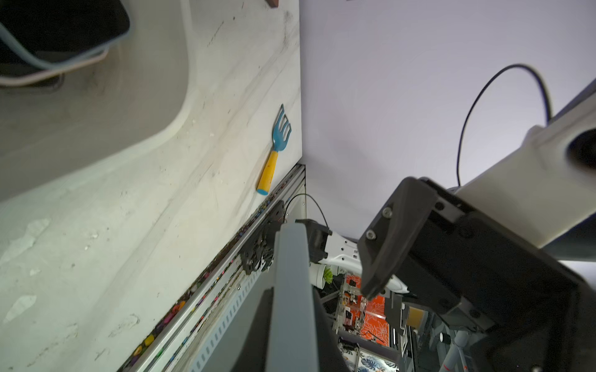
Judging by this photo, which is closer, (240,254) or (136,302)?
(136,302)

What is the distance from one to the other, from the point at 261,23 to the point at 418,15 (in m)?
0.359

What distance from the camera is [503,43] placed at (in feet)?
1.426

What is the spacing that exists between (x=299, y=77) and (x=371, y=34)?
20.2 cm

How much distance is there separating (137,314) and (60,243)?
4.61 inches

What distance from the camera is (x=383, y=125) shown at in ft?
1.946

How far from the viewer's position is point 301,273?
0.069 m

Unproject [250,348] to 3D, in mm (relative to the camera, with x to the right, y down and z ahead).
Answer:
(-13, 46, 62)

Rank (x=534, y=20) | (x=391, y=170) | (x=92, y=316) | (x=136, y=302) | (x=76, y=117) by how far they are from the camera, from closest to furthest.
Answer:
(x=76, y=117) → (x=92, y=316) → (x=136, y=302) → (x=534, y=20) → (x=391, y=170)

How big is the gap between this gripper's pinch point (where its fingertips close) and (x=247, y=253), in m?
0.363

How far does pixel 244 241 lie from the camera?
0.432 meters

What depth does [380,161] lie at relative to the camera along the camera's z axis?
2.104ft

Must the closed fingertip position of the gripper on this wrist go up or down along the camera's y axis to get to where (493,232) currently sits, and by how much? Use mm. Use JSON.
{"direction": "up", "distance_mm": 22}

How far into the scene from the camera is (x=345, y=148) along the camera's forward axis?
66.5 cm

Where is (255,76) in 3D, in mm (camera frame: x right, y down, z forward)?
(-71, -188, 391)

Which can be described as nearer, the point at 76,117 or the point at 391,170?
the point at 76,117

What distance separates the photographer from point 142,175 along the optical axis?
0.220 meters

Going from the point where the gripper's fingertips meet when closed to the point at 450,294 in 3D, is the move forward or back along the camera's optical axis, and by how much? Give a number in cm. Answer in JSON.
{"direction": "forward", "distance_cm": 4.8}

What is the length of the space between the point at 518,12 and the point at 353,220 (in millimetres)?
611

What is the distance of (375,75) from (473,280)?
1.750 ft

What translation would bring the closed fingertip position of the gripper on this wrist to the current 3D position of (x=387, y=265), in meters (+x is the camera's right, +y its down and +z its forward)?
(0.050, -0.009, 0.016)

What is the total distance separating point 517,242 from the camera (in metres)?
0.121

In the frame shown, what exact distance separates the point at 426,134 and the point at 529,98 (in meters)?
0.196

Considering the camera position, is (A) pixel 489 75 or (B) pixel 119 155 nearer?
(B) pixel 119 155

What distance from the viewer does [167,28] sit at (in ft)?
0.525

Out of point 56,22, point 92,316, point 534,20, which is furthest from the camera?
point 534,20

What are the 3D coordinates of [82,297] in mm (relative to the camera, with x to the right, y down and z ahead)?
(-185, 94, 183)
